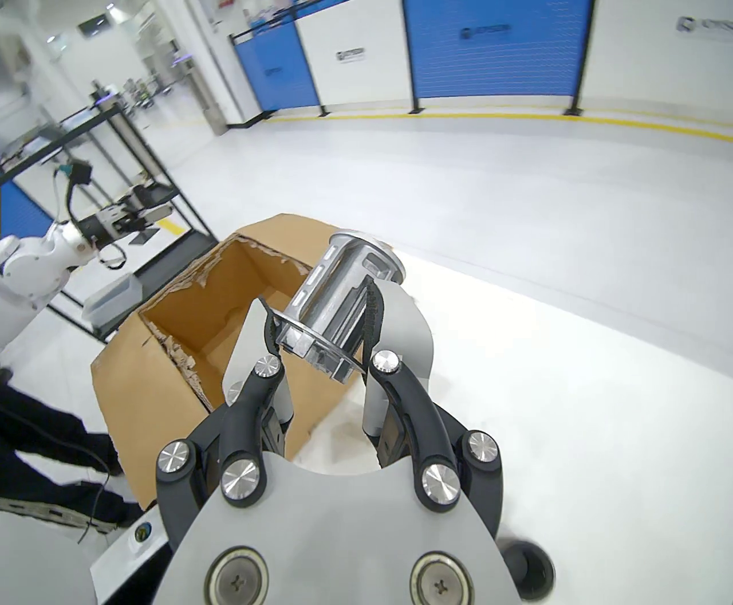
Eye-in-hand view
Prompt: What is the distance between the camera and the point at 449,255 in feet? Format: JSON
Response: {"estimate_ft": 4.8}

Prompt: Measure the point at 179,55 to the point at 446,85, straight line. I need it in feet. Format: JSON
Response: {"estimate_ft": 12.7}

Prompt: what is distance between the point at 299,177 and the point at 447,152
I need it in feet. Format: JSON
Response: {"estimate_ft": 4.3}

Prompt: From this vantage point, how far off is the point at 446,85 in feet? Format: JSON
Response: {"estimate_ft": 8.3}

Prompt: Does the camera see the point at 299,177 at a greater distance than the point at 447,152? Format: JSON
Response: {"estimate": true}

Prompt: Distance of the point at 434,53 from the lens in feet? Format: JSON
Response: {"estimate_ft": 7.8}

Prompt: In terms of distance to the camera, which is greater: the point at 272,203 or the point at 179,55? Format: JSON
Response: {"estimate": "point at 179,55"}

